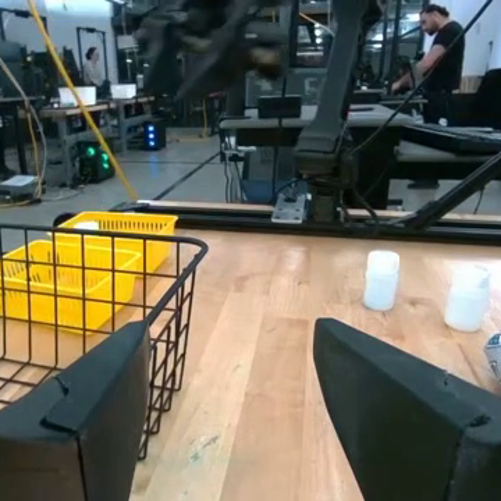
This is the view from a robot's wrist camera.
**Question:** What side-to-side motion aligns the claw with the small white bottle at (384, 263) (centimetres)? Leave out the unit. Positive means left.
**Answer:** -20.3

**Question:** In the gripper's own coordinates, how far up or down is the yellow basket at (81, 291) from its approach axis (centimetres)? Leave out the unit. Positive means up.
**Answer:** -14.3

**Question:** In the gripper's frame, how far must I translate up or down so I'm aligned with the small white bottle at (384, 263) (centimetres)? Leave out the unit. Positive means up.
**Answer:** -12.5

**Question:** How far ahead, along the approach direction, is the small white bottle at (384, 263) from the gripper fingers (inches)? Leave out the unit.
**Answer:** 14.6

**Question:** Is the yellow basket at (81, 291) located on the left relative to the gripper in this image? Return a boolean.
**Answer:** True

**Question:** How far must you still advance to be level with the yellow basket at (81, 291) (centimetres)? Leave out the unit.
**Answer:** 33.5

